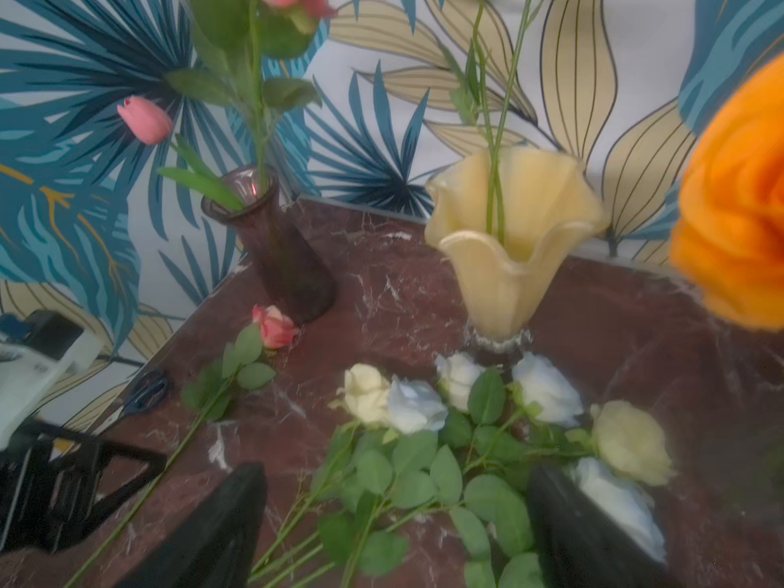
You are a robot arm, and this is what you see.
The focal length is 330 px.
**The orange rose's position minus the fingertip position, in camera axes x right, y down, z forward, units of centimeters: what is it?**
(9.3, -6.3, -1.4)

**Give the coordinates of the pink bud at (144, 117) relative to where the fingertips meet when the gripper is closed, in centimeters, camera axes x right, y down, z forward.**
(-25.6, -21.6, 24.5)

